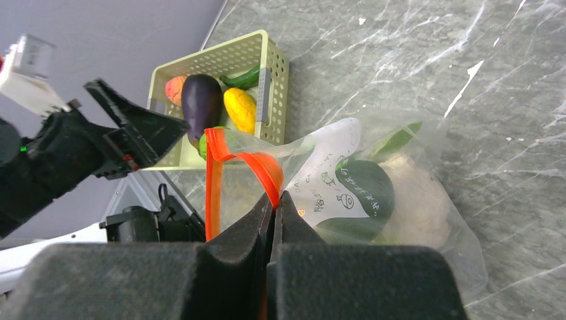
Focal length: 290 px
10cm — is the spot at (233, 237) closer than that to the camera? Yes or no?
yes
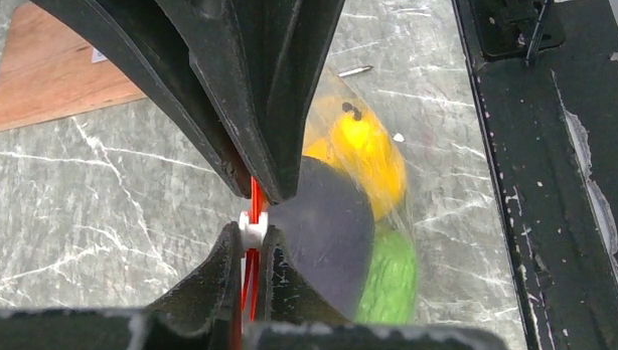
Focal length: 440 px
20cm — is the spot at (197, 62) closer than that to the camera? Yes or no?
yes
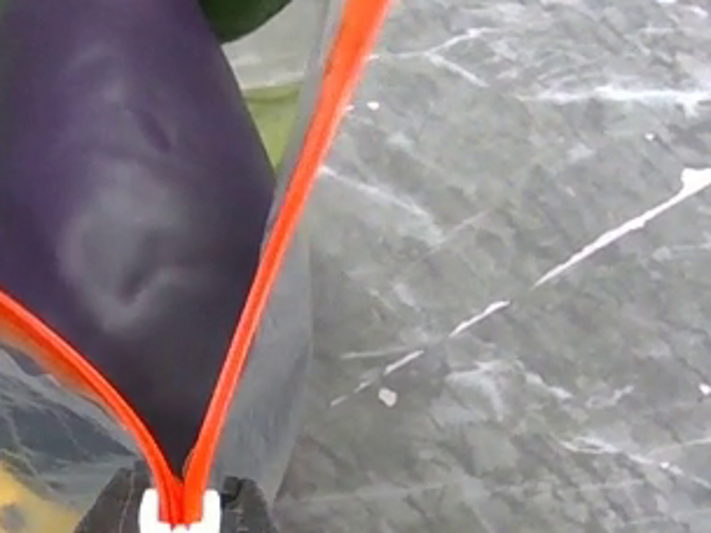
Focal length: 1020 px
60cm — is the spot at (436, 494) closer than that to the camera? Yes or no?
yes
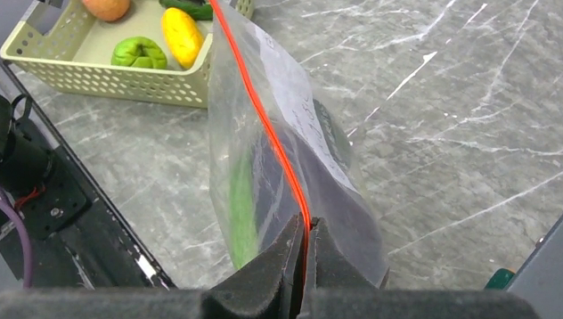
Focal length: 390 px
30cm — is the spot at (224, 250) closer than that to the camera? Yes or no?
no
